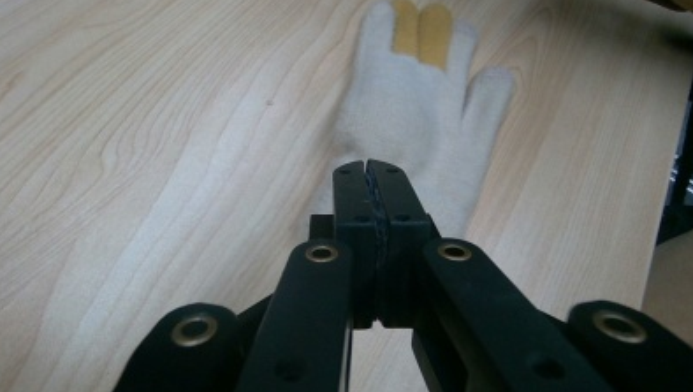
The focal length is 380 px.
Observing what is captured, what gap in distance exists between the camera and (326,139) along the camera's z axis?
0.723 ft

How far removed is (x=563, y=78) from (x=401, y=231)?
0.250 m

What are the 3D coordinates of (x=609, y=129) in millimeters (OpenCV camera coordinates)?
(177, -45, 258)

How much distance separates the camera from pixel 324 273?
7.1 centimetres

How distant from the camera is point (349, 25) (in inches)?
10.31

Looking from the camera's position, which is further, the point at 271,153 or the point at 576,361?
the point at 271,153

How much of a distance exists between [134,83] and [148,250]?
0.102 m

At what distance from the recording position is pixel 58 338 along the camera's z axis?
0.158m

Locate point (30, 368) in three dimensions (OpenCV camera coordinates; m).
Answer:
(-0.130, 0.071, 0.152)

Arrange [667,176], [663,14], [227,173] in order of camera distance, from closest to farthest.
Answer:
[227,173] < [667,176] < [663,14]

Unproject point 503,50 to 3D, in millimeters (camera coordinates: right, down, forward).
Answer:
(112, -104, 275)

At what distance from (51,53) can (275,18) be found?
0.436ft

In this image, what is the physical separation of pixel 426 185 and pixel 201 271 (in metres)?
0.122

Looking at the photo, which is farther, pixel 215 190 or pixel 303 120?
pixel 303 120

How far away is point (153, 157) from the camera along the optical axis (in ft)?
0.653

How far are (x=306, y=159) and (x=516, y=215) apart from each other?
124mm

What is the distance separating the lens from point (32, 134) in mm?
194

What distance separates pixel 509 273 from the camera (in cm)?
20.4

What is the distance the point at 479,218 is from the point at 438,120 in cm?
6.0

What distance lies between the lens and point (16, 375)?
0.151 metres

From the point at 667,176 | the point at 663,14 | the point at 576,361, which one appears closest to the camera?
the point at 576,361

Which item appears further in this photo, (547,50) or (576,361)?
(547,50)

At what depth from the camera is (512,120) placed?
248 mm
